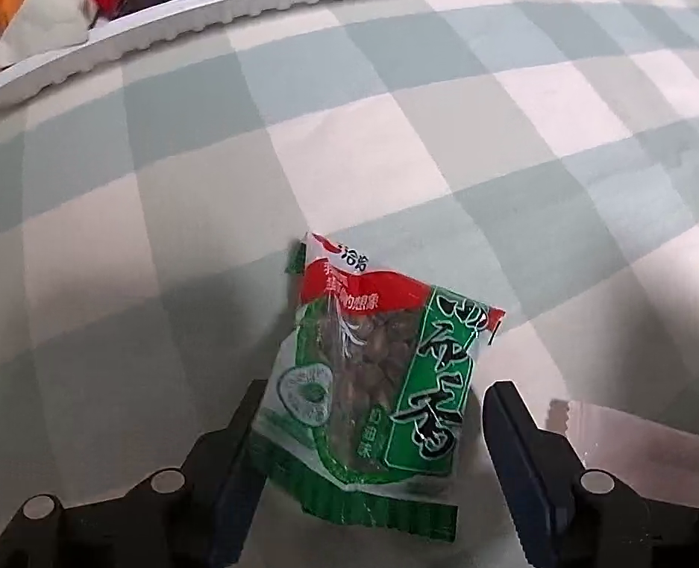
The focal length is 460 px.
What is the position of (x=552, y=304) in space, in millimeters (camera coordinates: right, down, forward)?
(69, 7, 147)

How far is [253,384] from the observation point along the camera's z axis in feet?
0.396

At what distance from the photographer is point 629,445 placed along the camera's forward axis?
0.123 m

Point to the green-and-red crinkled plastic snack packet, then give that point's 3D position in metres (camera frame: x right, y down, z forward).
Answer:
(377, 395), at (0.007, 0.029, 0.118)

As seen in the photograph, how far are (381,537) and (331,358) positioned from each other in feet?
0.177

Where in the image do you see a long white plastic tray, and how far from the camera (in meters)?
(217, 14), 0.182 meters

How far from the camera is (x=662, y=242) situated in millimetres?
160

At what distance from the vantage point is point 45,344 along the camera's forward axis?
131 mm

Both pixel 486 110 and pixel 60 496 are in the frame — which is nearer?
pixel 60 496

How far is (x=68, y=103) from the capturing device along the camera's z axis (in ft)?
0.565

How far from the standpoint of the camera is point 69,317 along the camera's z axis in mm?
136

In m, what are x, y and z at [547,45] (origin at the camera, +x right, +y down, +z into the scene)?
(0.103, -0.127, 0.206)

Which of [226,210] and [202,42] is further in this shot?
[202,42]

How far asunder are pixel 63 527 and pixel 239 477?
1.56 inches

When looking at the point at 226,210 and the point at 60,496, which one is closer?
the point at 60,496

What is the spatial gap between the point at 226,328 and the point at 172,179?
0.203 ft

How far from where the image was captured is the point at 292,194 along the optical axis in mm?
158

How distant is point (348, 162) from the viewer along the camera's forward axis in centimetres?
16.5

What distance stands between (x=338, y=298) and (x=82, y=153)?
126mm
